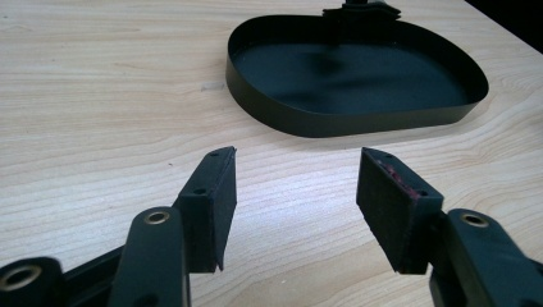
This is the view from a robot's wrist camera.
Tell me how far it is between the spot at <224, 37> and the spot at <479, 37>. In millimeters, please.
435
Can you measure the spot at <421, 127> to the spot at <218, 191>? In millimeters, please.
267
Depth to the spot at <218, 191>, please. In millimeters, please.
77
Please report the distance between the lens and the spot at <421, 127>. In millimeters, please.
281
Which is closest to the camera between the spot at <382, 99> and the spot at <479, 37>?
spot at <382, 99>
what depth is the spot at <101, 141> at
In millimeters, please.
200
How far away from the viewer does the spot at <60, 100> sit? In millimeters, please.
214
